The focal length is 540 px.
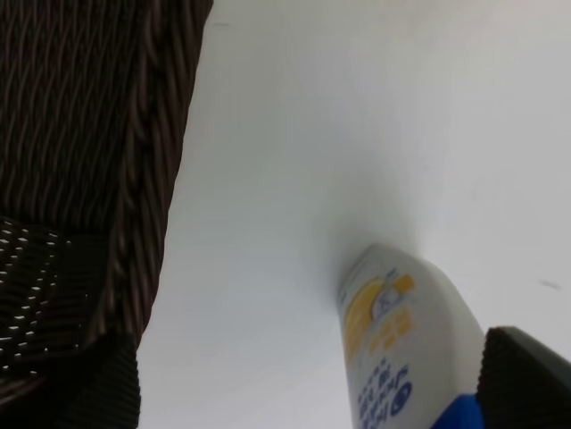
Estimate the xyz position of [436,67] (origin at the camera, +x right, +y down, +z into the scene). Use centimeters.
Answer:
(6.1, -6.2, 22.7)

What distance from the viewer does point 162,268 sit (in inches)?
10.03

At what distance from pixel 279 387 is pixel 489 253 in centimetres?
12.1

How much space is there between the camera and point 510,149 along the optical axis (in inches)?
9.37

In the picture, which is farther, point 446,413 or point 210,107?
point 210,107

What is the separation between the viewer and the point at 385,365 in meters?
0.17

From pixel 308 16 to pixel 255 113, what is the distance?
0.04 meters

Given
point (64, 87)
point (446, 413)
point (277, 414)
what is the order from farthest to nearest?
1. point (277, 414)
2. point (64, 87)
3. point (446, 413)

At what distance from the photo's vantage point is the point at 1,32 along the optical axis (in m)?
0.22

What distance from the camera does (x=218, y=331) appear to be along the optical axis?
0.869 feet

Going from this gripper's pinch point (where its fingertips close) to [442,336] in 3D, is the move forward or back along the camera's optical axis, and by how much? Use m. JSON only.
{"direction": "forward", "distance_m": 0.035}

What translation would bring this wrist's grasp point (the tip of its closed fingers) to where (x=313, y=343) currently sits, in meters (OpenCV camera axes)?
(0.008, 0.032, 0.143)

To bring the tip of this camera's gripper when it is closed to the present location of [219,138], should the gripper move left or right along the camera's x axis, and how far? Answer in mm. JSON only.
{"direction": "left", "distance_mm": 35}

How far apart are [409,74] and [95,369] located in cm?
17.7

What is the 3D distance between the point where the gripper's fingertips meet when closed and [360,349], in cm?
7.8

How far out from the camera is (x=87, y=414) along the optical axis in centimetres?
9.8

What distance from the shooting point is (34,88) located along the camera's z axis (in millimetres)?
222

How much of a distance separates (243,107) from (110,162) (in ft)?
0.20

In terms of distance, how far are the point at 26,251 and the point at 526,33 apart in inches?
8.93

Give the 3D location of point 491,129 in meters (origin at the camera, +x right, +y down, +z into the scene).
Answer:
(0.087, -0.038, 0.235)

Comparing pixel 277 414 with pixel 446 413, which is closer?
pixel 446 413

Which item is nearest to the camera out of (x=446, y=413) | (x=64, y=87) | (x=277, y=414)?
(x=446, y=413)

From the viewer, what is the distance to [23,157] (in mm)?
233

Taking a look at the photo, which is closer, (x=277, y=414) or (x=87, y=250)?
(x=87, y=250)

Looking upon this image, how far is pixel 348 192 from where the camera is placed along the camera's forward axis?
0.24 meters

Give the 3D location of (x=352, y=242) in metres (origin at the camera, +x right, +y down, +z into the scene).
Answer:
(0.029, 0.012, 0.251)
